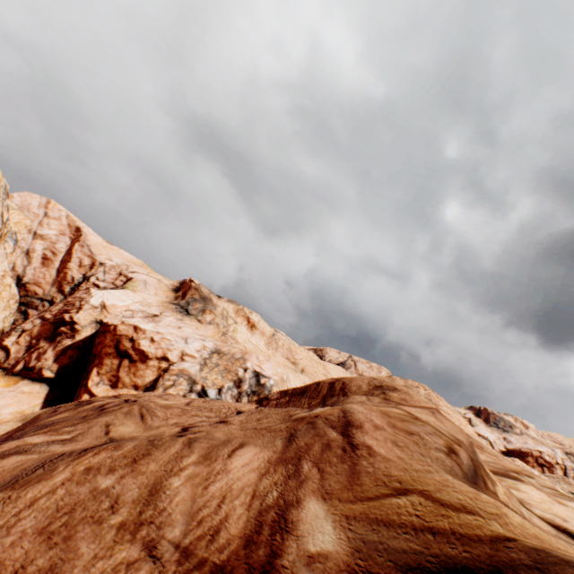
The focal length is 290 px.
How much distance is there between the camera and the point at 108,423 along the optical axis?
7.26 meters

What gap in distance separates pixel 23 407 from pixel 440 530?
2931 centimetres

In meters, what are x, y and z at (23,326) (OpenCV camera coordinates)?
(-24.36, 3.61, 26.56)

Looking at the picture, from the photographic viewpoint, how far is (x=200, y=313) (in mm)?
36719

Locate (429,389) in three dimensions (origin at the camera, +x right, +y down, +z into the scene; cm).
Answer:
(871, 629, 1758)

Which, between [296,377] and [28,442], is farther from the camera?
[296,377]

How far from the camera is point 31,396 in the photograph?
2284 centimetres

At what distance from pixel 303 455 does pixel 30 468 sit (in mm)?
5111

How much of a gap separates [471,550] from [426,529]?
56 cm

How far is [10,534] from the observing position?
13.2 ft

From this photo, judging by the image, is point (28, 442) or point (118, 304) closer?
point (28, 442)

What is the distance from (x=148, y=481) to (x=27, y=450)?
329 cm

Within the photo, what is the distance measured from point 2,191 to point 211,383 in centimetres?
2284

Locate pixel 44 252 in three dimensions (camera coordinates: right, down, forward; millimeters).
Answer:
(-29982, -4267, 35469)

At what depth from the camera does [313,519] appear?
457 cm

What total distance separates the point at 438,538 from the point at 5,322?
137ft

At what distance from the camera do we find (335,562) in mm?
3926

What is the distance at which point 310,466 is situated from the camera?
5840 millimetres

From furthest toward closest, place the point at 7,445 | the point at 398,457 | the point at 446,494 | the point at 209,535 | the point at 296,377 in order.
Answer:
the point at 296,377 → the point at 7,445 → the point at 398,457 → the point at 446,494 → the point at 209,535

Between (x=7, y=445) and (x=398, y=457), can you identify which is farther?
(x=7, y=445)

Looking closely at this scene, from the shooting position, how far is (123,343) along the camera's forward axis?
941 inches

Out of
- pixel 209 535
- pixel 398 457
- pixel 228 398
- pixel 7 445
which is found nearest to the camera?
pixel 209 535

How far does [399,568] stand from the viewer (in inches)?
153
